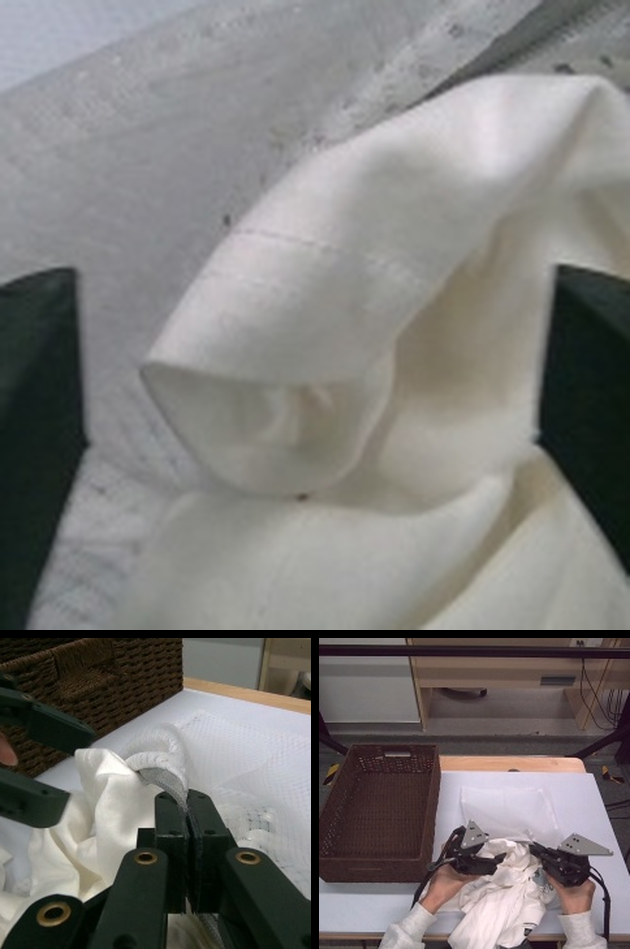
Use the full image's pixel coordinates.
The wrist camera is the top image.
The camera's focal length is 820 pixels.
Operator: Find the real distance, not the image one, between point 74,32 and point 620,473. Reply in plain English.
Robot: ~268mm
Operator: Find the real distance, not the image one, between point 20,356 and point 107,356. Reply in plain English.
Robot: ~131mm
Operator: Find the real distance, not the image one, between point 89,571 and point 156,477. Reply in plain English.
Robot: ~26mm
Operator: Could you check which is nearer to the camera, point 107,356 or point 74,32? Reply in plain English.
Robot: Should be point 107,356.
Operator: Which one is closer to the lens, point 620,473 or point 156,477, in this image? Reply in plain English.
Robot: Point 620,473 is closer.
Operator: What distance is point 89,571 from the camera at? Reply in plain English.
Robot: Estimated at 175mm.
Operator: Check: point 20,356 nearer than 130mm to camera? Answer yes or no.
Robot: yes
